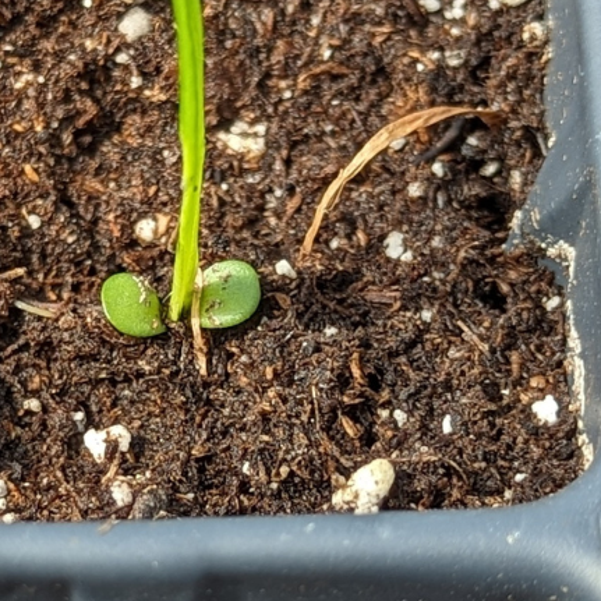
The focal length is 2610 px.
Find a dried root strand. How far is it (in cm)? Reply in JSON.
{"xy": [386, 144], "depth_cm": 13.0}
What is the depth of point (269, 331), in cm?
12.6
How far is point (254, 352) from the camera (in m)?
0.125
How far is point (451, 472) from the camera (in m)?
0.121
